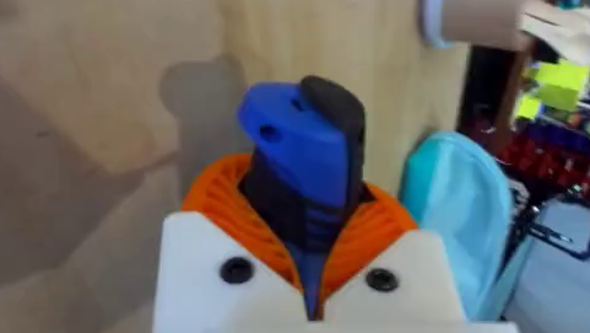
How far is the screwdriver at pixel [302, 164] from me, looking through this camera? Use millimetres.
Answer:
150 mm
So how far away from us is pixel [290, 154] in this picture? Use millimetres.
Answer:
150 mm
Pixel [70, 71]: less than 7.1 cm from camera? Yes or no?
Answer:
no
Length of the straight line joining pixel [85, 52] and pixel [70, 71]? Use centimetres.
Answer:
0.8 cm
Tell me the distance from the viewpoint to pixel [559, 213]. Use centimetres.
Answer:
277.1 cm
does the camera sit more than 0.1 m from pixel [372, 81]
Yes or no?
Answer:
yes
